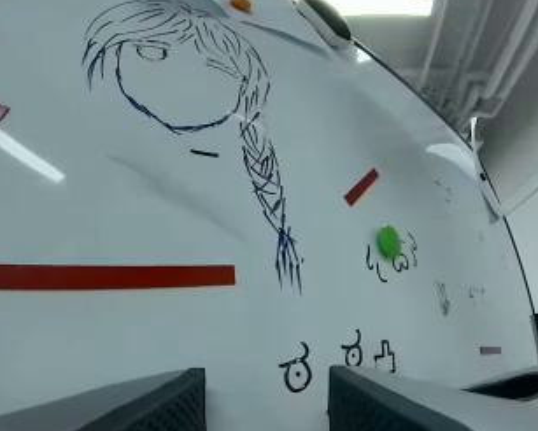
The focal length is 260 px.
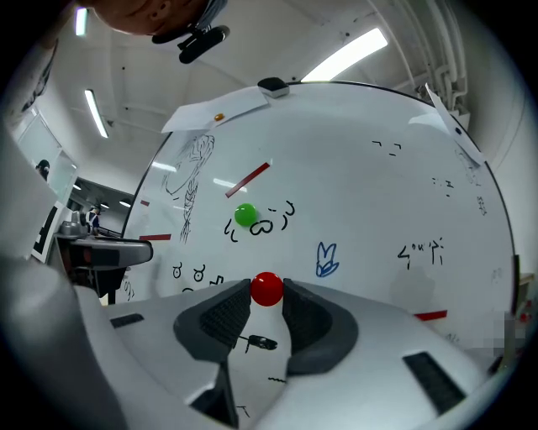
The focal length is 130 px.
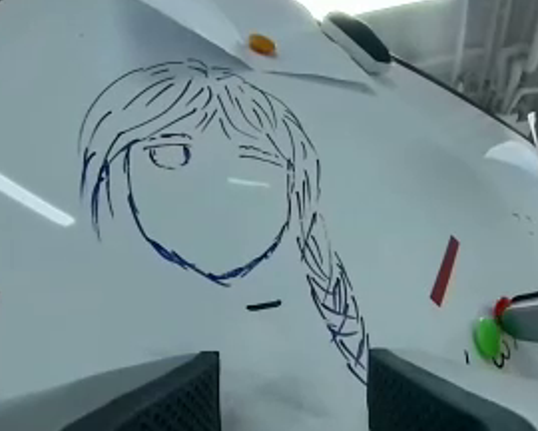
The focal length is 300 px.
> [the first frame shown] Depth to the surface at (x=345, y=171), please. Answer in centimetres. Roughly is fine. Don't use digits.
twenty-four centimetres
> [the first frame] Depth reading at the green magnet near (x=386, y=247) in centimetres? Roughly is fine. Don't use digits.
twenty-one centimetres
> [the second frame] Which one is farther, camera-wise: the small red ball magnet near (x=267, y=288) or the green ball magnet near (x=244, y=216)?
the green ball magnet
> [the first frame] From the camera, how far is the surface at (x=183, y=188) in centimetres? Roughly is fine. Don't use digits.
fourteen centimetres
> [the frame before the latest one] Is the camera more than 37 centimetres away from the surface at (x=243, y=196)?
no
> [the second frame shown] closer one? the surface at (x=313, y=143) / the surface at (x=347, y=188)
the surface at (x=347, y=188)
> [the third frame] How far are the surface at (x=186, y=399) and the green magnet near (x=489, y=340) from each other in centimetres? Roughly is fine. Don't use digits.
twenty centimetres
